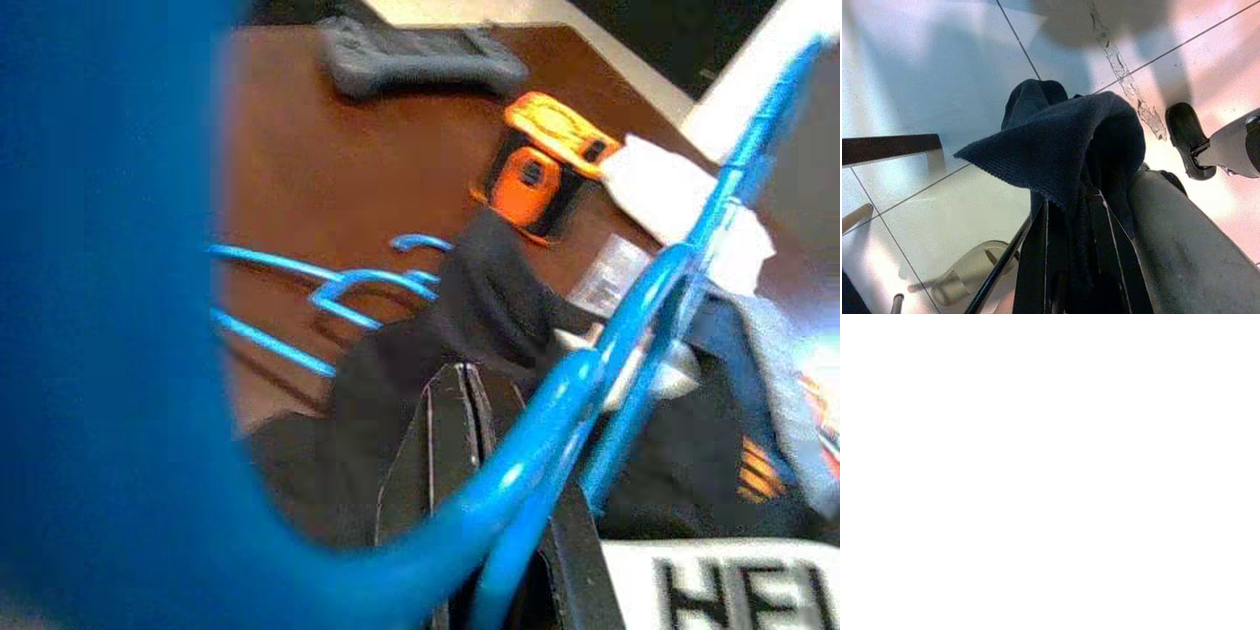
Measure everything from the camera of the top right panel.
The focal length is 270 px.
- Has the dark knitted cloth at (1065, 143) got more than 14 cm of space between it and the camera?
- nope
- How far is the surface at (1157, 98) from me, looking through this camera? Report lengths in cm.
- approx. 64 cm
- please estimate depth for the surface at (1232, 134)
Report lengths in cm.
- approx. 41 cm
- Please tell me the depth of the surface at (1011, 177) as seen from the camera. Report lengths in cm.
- approx. 8 cm
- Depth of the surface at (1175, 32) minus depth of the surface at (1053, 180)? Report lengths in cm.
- approx. 53 cm
